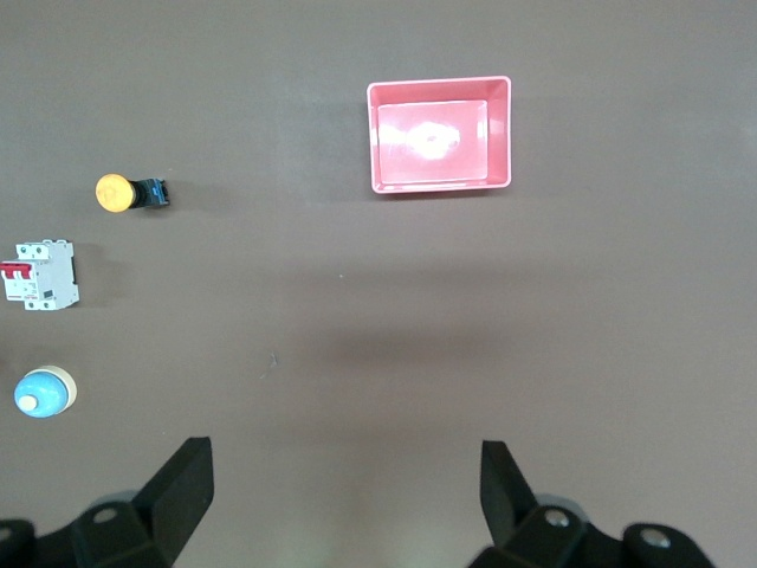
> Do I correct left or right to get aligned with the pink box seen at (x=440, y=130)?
Right
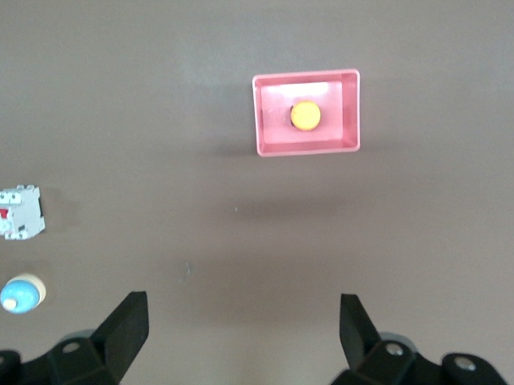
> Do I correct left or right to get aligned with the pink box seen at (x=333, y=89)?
Right
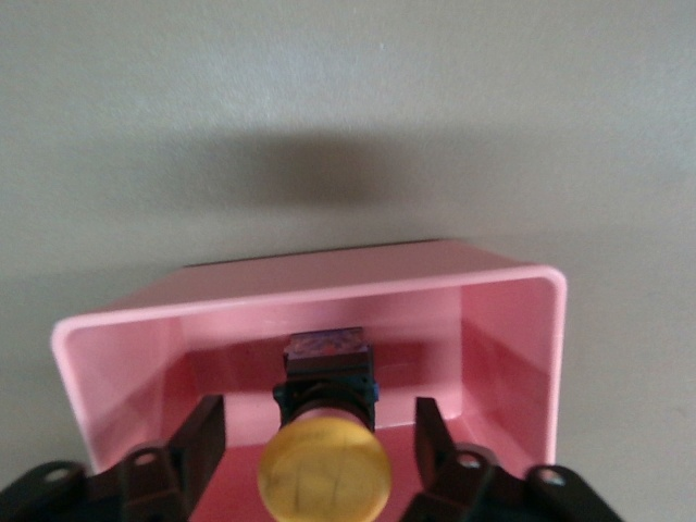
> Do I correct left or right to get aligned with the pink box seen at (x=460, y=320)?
Right
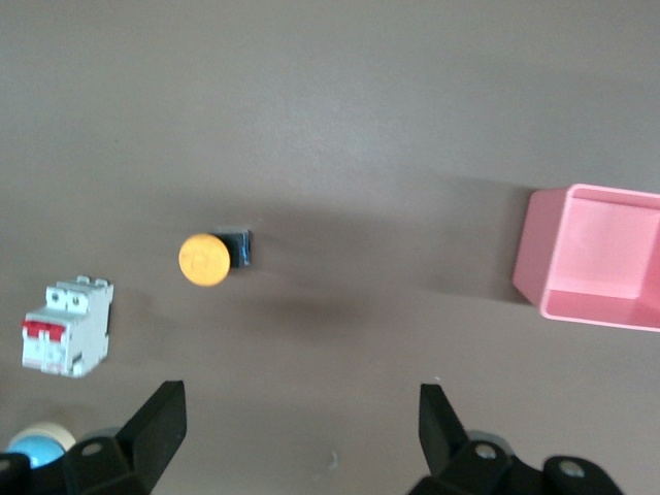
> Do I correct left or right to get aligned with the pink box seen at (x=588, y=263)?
Right
